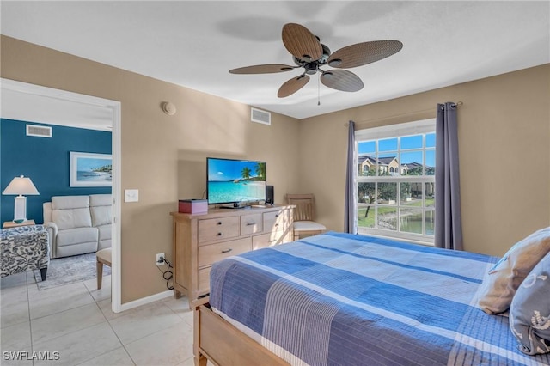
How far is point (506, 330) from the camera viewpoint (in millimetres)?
929

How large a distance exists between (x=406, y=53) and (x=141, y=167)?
2.83 metres

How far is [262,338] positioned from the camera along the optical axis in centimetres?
127

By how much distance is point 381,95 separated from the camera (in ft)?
10.9

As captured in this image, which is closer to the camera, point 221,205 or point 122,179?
point 122,179

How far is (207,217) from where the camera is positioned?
8.52ft

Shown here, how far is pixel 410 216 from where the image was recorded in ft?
11.2

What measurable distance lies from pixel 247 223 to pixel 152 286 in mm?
1224

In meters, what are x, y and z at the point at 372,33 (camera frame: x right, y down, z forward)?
(0.76, -1.16, 1.94)

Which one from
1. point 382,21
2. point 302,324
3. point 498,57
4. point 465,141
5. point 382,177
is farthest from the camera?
point 382,177

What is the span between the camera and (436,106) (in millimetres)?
3014

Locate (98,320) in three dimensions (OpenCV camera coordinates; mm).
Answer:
(-1630, 1265, 2303)

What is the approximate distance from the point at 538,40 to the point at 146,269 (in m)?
4.17

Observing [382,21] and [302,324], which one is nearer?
[302,324]

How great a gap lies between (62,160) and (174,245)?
12.1 feet

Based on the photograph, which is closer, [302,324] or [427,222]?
[302,324]

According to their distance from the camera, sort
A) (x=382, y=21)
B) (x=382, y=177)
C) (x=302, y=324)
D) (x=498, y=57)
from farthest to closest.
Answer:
(x=382, y=177) > (x=498, y=57) > (x=382, y=21) > (x=302, y=324)

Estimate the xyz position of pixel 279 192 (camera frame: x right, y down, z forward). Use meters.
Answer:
(0.08, 0.15, 4.27)

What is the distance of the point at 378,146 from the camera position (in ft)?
12.2

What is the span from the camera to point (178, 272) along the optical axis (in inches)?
108

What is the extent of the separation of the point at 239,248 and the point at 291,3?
2.39 meters

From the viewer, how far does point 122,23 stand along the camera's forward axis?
1826 millimetres

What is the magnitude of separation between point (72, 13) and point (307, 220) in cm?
366
